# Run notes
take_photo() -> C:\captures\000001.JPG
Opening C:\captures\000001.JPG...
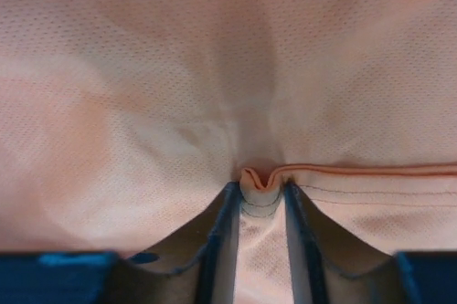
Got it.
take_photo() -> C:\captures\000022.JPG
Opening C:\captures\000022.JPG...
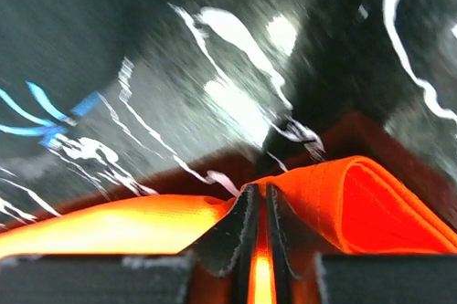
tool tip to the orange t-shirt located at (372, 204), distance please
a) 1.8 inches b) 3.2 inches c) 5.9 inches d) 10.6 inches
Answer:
a
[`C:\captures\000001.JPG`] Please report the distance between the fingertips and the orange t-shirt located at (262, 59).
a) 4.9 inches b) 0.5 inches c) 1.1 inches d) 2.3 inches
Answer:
d
